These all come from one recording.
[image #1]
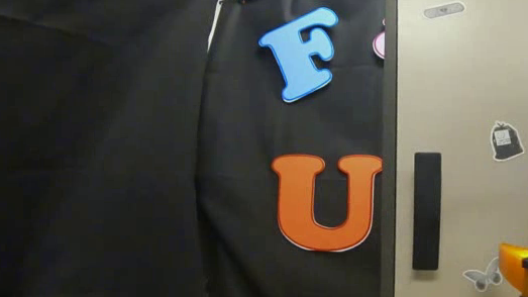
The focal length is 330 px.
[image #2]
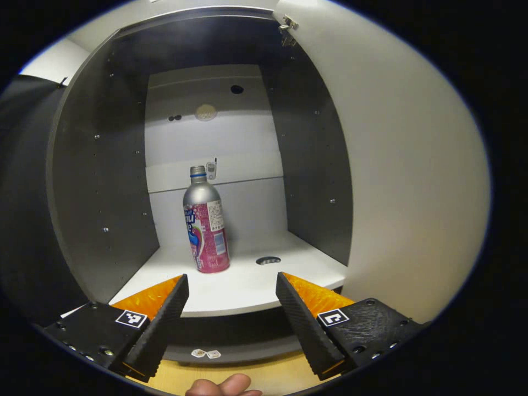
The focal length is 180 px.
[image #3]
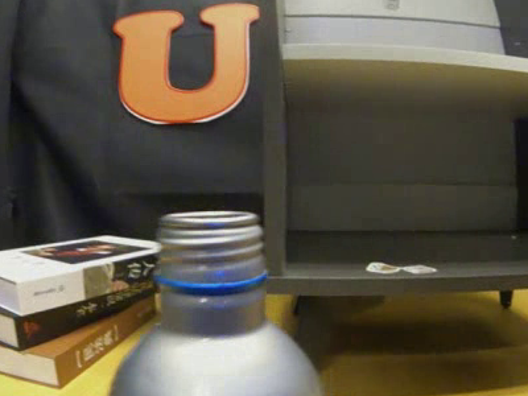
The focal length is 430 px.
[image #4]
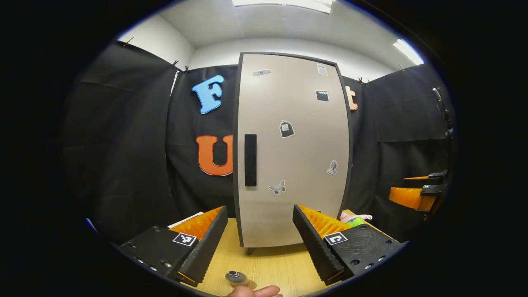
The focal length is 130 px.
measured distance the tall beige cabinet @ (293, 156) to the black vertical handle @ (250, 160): 5 in
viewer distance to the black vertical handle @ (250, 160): 14 in
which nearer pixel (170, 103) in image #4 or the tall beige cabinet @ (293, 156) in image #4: the tall beige cabinet @ (293, 156) in image #4
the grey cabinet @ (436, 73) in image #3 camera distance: 13 in
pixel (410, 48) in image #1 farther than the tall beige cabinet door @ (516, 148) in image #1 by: 3 in
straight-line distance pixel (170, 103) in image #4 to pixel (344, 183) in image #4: 47 in
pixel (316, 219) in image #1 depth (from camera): 32 in
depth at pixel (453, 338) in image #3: 19 in
